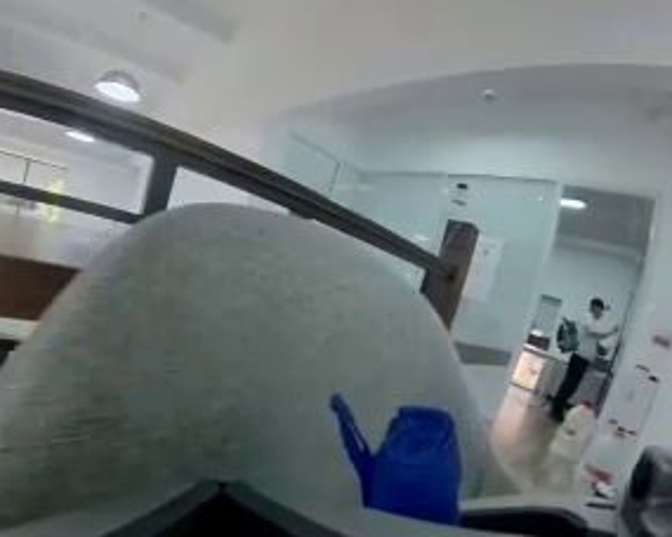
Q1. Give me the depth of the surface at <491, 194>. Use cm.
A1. Estimated at 395 centimeters.

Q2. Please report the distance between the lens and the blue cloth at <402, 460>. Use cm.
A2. Maybe 13 centimeters.

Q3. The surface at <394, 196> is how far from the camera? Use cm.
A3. Depth: 468 centimeters.

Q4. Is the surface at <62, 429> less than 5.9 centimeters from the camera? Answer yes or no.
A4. no

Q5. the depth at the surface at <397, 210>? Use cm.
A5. The surface at <397, 210> sits about 462 centimeters away.

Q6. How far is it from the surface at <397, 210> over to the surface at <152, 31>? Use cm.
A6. Somewhere around 392 centimeters.

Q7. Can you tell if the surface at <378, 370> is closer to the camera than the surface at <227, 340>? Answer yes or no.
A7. no

